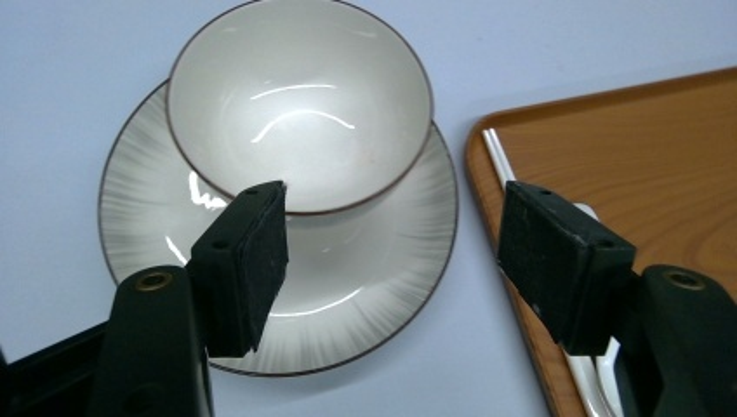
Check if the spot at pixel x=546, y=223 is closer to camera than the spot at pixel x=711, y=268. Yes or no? Yes.
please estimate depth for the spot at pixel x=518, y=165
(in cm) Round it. 24
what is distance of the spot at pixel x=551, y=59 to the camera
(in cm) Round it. 28
